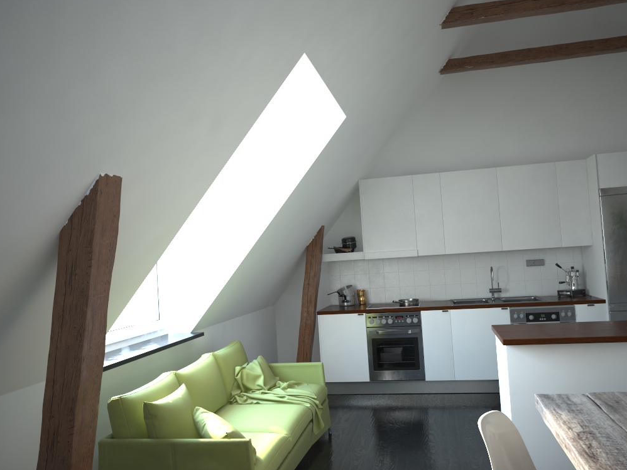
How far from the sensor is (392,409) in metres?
5.37

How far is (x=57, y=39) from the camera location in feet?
5.07

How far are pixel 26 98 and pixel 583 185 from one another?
5.60 m

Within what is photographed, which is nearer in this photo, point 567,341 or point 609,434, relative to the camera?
point 609,434

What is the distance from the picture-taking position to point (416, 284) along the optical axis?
6.62 meters

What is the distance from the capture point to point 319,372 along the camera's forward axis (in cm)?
476

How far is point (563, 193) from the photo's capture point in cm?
587

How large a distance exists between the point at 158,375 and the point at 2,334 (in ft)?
6.07

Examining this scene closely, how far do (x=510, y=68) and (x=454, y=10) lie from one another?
6.27 feet

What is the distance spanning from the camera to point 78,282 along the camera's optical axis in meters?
2.12

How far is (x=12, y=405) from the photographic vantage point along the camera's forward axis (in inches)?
104

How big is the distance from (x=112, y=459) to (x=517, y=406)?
7.89ft

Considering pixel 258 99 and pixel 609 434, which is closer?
pixel 609 434

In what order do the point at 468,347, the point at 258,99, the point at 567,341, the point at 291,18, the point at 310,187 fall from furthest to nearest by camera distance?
the point at 468,347
the point at 310,187
the point at 567,341
the point at 258,99
the point at 291,18

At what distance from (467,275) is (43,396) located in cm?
485

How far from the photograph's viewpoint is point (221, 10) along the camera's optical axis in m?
2.10

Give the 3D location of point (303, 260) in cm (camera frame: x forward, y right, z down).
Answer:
(671, -12, 31)

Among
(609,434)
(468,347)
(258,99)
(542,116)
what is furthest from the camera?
(542,116)

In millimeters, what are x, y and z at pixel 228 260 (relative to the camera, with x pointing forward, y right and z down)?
(4517, -690, 204)

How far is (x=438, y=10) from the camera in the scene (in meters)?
4.61

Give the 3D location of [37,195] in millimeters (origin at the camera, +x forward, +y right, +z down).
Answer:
(1893, -938, -134)

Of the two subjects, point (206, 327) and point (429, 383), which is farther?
point (429, 383)

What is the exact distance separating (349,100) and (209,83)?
1.95m
